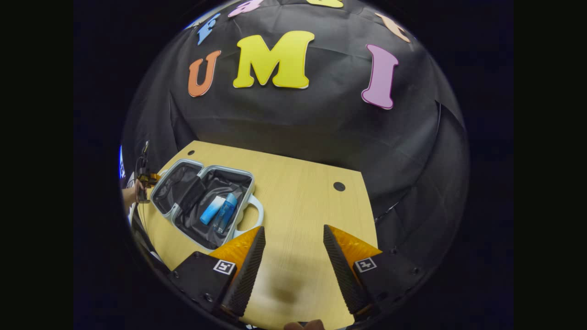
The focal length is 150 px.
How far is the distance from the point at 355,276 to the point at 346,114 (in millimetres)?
657

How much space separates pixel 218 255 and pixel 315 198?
1.525 feet

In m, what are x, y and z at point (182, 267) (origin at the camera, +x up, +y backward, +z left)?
(-0.061, -0.057, 0.066)

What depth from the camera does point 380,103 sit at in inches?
18.55

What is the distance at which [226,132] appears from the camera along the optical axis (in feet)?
2.261

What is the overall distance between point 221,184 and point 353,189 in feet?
1.689

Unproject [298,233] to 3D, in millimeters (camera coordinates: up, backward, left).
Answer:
(-181, -415, -24)

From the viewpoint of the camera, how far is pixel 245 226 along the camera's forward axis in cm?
41.1

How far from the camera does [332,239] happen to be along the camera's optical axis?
11.9cm

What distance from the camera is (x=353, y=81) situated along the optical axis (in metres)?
0.446

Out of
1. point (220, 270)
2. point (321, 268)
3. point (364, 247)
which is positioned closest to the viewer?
point (220, 270)

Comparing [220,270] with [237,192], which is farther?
[237,192]

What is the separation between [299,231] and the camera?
421 mm

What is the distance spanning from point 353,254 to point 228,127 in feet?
2.511

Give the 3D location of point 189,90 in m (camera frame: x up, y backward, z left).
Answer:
(0.487, -0.476, 0.486)

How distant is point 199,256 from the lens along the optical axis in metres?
0.073

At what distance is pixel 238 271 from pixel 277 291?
31.7 cm

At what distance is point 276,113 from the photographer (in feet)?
1.976

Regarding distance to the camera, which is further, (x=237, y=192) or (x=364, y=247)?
(x=237, y=192)

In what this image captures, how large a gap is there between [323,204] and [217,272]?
479mm

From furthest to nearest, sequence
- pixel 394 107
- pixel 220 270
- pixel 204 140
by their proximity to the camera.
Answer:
pixel 204 140 > pixel 394 107 > pixel 220 270

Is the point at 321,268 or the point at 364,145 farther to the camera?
the point at 364,145

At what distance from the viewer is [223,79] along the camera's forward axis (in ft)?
1.628
